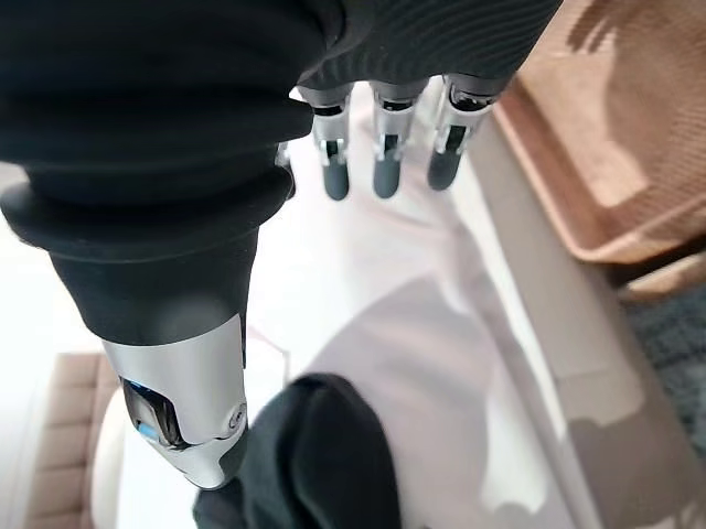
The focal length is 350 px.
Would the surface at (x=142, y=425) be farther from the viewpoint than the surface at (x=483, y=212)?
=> Nope.
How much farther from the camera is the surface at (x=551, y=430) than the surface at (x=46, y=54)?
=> Just about 0.316 m.
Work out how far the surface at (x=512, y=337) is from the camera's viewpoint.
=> Looks like 0.399 m.
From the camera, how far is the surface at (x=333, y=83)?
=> Looks like 0.095 m.
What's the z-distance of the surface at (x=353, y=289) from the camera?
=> 0.393 m from the camera.
